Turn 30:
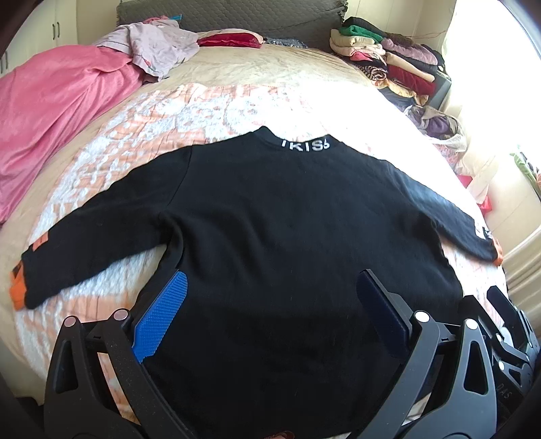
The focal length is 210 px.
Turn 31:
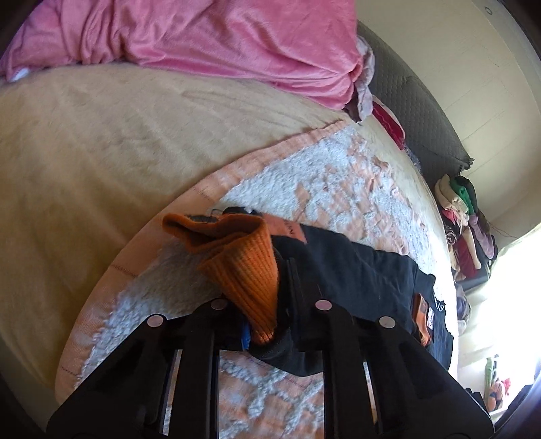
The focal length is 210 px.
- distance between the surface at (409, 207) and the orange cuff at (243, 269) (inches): 24.0
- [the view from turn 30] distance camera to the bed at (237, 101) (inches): 17.5
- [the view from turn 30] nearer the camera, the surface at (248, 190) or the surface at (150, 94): surface at (248, 190)
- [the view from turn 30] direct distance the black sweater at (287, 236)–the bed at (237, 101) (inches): 14.9
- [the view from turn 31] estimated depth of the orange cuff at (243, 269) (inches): 3.2
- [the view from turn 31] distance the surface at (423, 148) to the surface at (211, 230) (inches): 83.1
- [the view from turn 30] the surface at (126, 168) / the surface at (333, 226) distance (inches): 12.8
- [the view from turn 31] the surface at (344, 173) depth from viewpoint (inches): 12.3
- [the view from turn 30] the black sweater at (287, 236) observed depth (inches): 9.2
